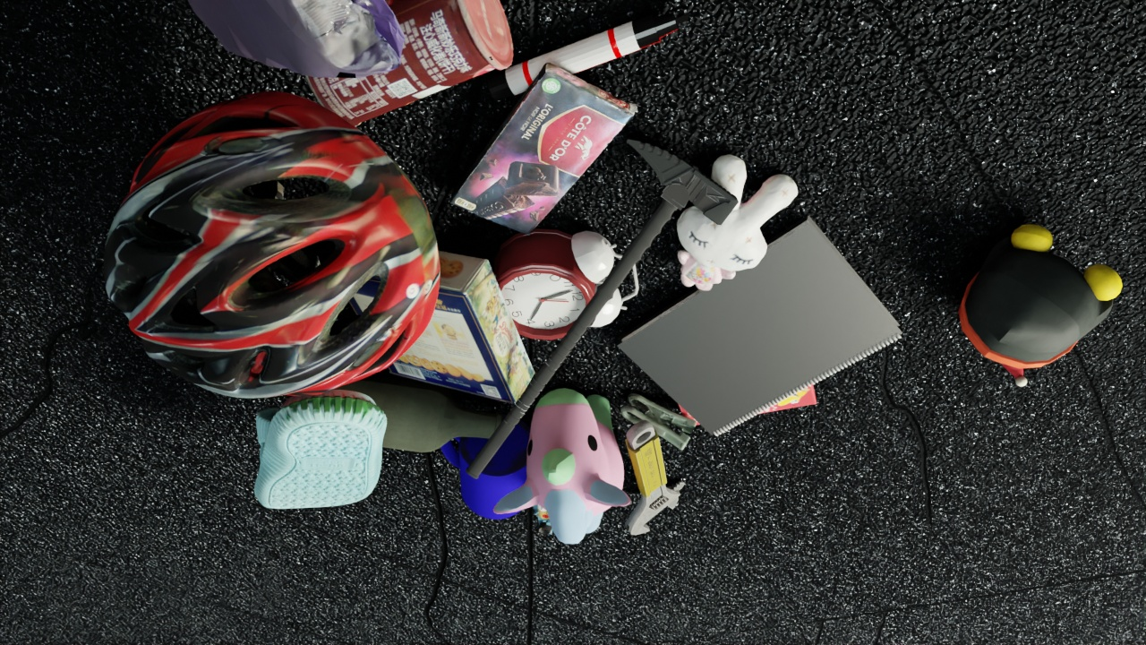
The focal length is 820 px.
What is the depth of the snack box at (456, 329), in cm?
71.1
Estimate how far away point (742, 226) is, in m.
0.647
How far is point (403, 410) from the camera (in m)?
0.790
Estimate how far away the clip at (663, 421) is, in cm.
83.7
